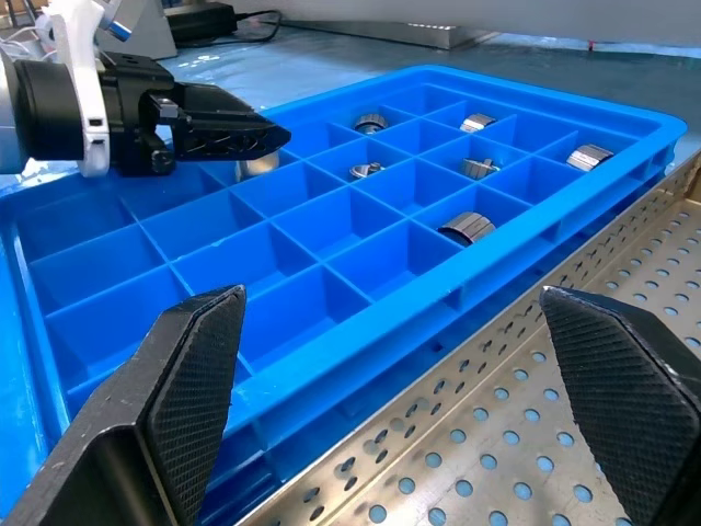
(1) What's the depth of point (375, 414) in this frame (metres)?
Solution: 0.142 m
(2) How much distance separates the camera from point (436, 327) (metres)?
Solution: 0.165 m
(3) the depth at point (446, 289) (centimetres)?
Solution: 15.9 cm
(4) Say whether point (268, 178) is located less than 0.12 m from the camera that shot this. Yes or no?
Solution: no
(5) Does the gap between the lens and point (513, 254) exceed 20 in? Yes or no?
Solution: no
